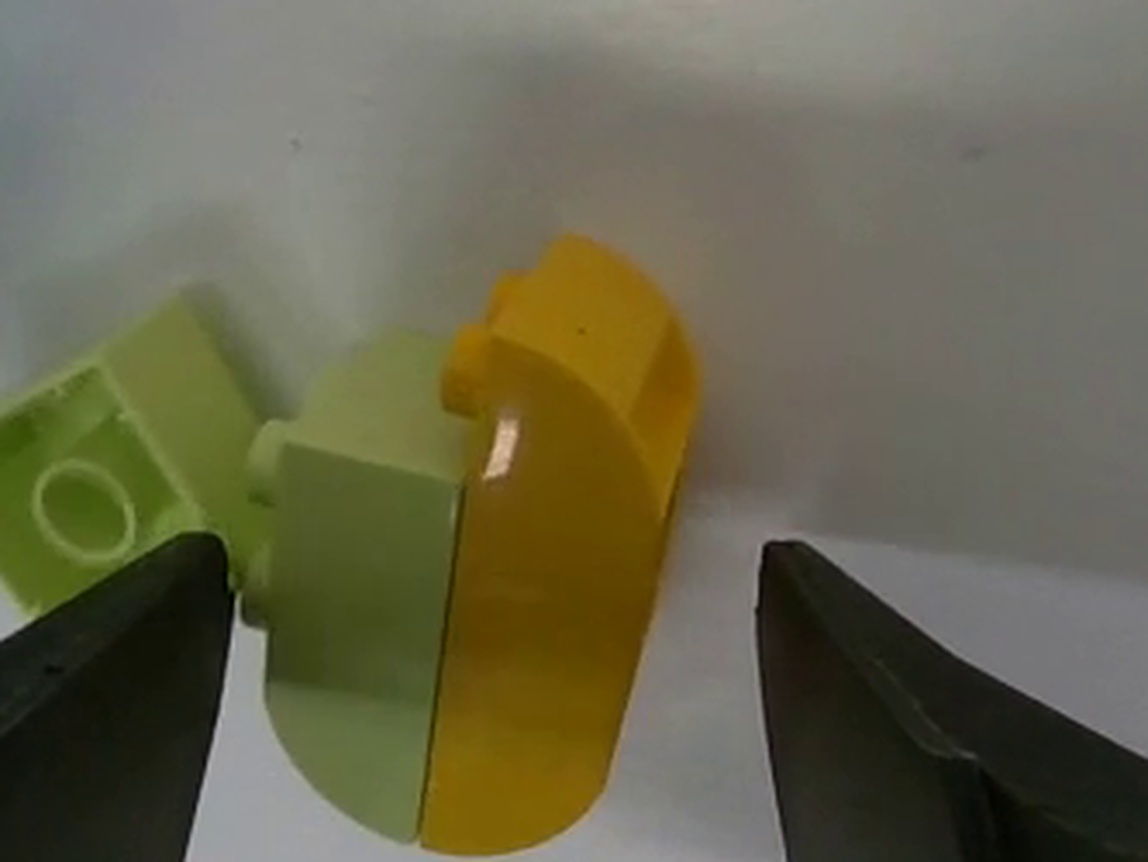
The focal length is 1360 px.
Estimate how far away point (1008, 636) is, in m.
0.16
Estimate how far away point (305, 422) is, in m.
0.13
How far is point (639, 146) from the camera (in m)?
0.14
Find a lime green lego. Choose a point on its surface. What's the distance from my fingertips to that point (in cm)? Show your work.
Where the fingertips would meet: pixel (487, 571), depth ~ 14.9 cm
Lime green lego: pixel (360, 477), depth ~ 12.9 cm
Forward = object depth - fingertip depth = 12.9 - 14.9 = -2.0 cm
Right of the fingertips ~ -1.1 cm
Down from the fingertips ~ -1.1 cm
Straight-line distance = sqrt(forward**2 + right**2 + down**2) = sqrt((-2.0)**2 + (-1.1)**2 + (-1.1)**2) = 2.5 cm
